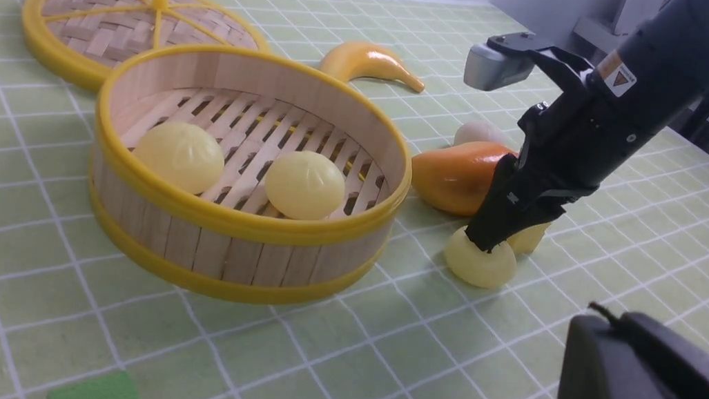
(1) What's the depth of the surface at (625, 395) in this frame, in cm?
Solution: 8.9 centimetres
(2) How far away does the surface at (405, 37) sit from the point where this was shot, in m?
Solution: 0.895 metres
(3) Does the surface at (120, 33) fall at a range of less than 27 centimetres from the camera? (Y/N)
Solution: N
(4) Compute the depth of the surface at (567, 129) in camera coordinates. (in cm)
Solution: 40.0 centimetres
